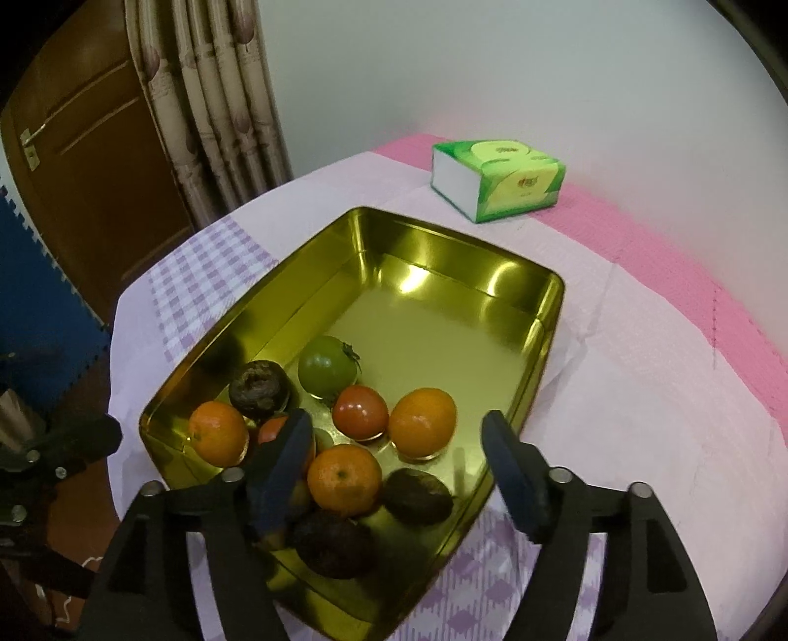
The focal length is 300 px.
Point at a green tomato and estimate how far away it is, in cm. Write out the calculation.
Location: (326, 361)
Endpoints: (301, 385), (351, 347)
Span in pixels = √((351 - 301)² + (385 - 347)²) = 63 px
Real span ≈ 3.7 cm
Distance from the camera = focal length × real span / span in pixels = 300 × 3.7 / 63 = 17.6 cm
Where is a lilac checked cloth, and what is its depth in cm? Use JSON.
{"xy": [214, 267], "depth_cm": 28.0}
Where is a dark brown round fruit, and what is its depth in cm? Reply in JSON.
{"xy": [335, 546], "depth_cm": 11.1}
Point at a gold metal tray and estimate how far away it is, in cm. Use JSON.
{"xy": [433, 305], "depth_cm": 22.6}
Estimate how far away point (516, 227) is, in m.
0.292
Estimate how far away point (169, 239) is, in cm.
90.6
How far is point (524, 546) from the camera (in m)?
0.125
